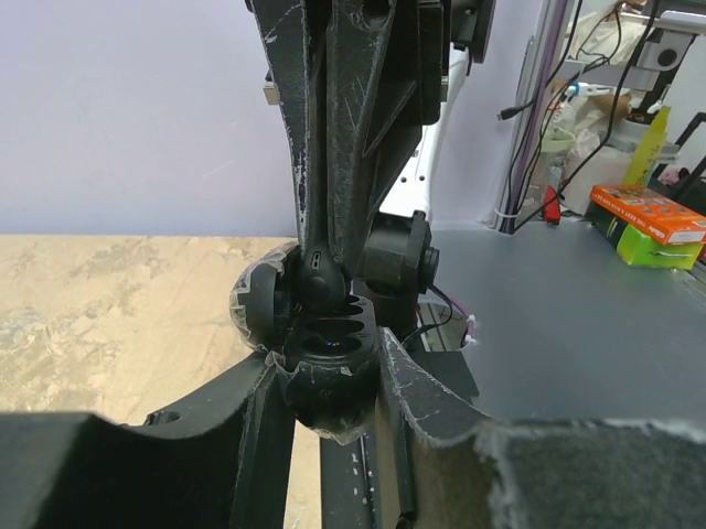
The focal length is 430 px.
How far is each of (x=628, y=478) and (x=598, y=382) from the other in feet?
1.649

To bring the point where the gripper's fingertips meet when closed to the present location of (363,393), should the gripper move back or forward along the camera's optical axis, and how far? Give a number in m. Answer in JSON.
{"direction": "back", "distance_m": 0.039}

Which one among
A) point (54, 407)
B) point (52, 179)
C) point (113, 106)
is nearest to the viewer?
point (54, 407)

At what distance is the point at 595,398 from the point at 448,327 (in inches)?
6.68

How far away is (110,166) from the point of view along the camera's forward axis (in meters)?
0.667

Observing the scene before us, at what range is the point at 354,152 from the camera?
0.129m

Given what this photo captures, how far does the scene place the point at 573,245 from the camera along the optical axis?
2.404 ft

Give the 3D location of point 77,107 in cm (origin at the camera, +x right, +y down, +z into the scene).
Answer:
(-41.1, -23.4, 61.9)

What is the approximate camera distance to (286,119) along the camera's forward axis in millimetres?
132

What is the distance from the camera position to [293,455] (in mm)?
372

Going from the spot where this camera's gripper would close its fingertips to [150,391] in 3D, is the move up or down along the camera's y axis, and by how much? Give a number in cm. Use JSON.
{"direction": "down", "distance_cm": 9.7}

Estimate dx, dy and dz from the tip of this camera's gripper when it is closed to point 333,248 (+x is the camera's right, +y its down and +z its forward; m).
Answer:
(0.000, -0.031, -0.013)

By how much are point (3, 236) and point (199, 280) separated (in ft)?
1.118

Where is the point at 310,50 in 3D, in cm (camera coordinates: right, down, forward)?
(-1.5, -6.6, 12.9)

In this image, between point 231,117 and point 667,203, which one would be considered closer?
point 231,117

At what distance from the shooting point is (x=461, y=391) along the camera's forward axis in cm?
43.6

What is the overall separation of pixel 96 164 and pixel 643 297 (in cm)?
84.4

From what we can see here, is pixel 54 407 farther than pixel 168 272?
No

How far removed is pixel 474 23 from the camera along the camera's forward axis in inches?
17.86

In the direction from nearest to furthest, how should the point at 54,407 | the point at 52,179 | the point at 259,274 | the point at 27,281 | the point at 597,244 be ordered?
the point at 259,274, the point at 54,407, the point at 27,281, the point at 52,179, the point at 597,244

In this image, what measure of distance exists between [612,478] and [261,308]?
0.097m

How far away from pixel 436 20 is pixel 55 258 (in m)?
0.660

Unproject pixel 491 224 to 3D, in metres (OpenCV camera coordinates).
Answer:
(0.235, -0.078, 0.768)

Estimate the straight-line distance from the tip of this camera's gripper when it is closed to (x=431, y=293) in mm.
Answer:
445

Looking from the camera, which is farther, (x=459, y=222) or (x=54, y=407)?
(x=459, y=222)

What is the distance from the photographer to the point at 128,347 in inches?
18.46

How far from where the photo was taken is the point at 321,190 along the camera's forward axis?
0.135 m
